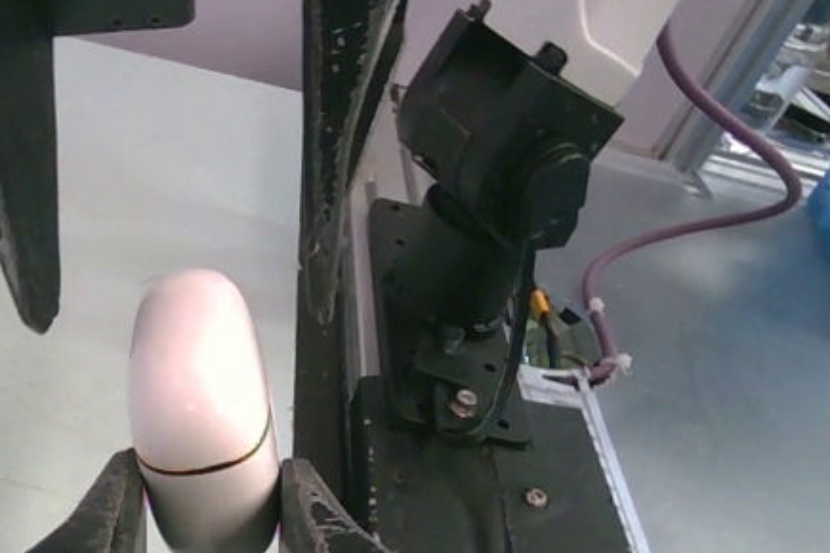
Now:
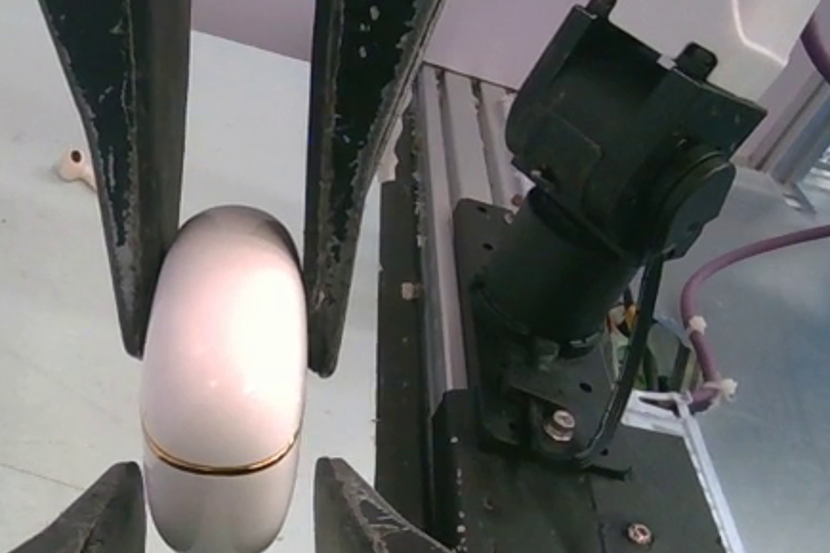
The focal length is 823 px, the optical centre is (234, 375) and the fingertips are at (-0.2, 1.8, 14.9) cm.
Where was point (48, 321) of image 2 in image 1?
out of view
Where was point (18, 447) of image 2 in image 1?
out of view
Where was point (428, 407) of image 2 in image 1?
[346, 393]
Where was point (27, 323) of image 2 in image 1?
out of view
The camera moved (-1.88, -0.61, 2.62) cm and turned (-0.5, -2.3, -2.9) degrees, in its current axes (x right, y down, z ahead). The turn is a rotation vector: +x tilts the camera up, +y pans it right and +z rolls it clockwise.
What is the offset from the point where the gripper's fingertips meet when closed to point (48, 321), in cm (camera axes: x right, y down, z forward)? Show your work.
Same point in image 1: out of view, so can't triangulate
Estimated depth ≈ 35.4 cm
Right of the camera = (x - centre x) * depth / focal length = (48 - 234) * 35.4 / 823 = -8.0 cm
Down from the camera = (y - centre y) * depth / focal length = (321 - 375) * 35.4 / 823 = -2.3 cm
Offset = (right, down, depth) - fingertips = (-8.0, -2.3, 35.4) - (-0.2, 1.8, 14.9) = (-7.8, -4.1, 20.5) cm
Is that point where the fingertips would close? no
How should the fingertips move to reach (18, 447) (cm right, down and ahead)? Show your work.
Same point in image 1: out of view, so can't triangulate
Estimated depth ≈ 30.3 cm
Right of the camera = (x - centre x) * depth / focal length = (18 - 234) * 30.3 / 823 = -8.0 cm
Down from the camera = (y - centre y) * depth / focal length = (447 - 375) * 30.3 / 823 = 2.7 cm
Offset = (right, down, depth) - fingertips = (-8.0, 2.7, 30.3) - (-0.2, 1.8, 14.9) = (-7.8, 0.9, 15.4) cm
Is that point where the fingertips would close? no
